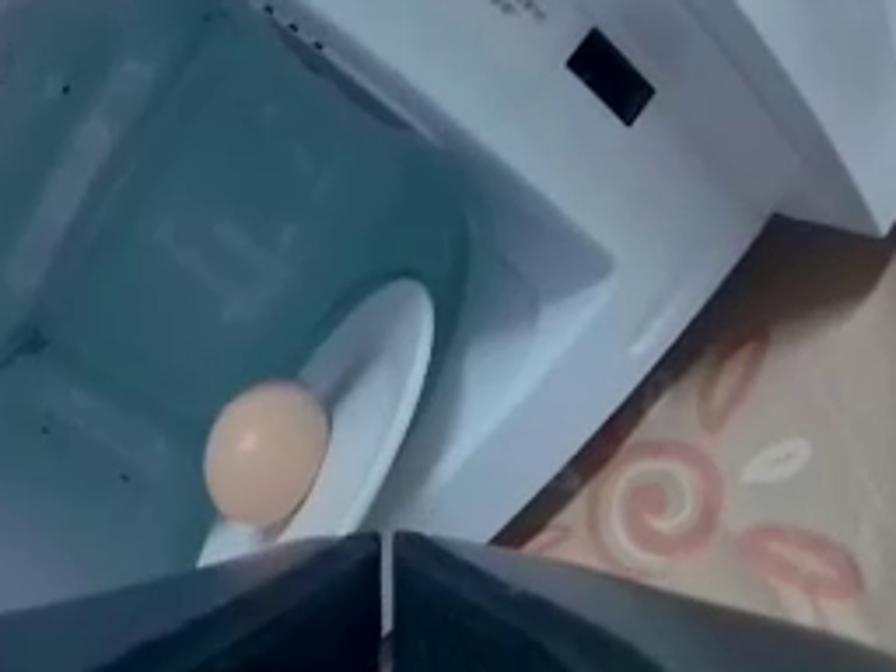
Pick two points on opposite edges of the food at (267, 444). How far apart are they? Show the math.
True size ≈ 5.4 cm
Opposite edges: (232, 524), (295, 384)
Apparent size = √((295 - 232)² + (524 - 384)²) = 154 px
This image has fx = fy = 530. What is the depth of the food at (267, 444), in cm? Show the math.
Distance = focal length × true size / apparent size = 530 × 5.4 / 154 = 18.6 cm
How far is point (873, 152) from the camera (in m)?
0.091
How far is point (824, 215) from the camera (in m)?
0.113
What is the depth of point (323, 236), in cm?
34.5
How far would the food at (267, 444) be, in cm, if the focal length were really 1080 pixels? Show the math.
Distance = focal length × true size / apparent size = 1080 × 5.4 / 154 = 37.9 cm
